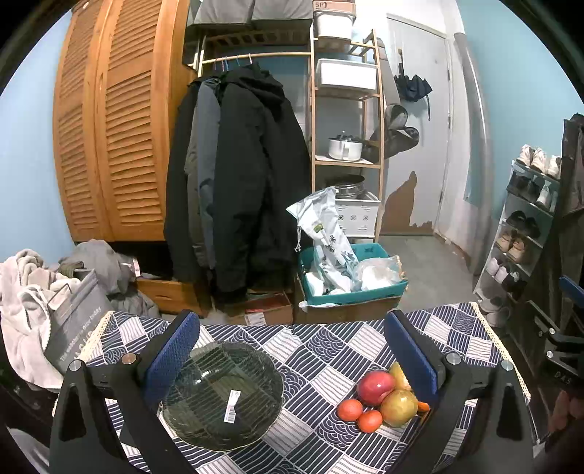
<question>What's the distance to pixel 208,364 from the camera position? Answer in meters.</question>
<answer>0.421 m</answer>
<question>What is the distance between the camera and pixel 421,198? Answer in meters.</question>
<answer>1.664 m</answer>
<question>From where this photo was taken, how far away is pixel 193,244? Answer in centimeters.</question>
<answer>69.7 cm</answer>
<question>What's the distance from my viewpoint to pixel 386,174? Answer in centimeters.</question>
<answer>113.6 cm</answer>
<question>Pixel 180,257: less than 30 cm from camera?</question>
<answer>no</answer>
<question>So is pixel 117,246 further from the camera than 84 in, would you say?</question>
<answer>no</answer>
